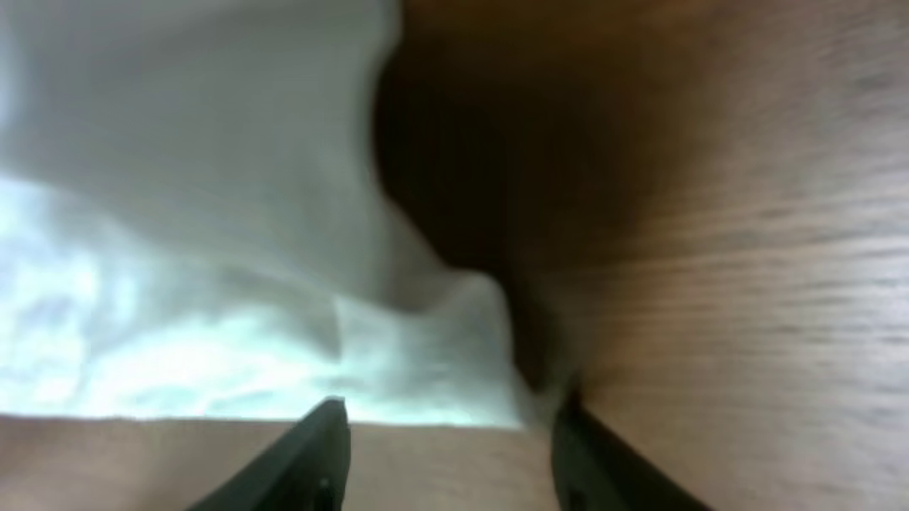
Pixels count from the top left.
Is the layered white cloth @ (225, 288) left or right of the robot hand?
Left
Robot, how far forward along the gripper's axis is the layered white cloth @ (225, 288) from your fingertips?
~1.2 inches
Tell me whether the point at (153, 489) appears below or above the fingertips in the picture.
Below
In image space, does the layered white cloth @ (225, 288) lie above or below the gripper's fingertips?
Above
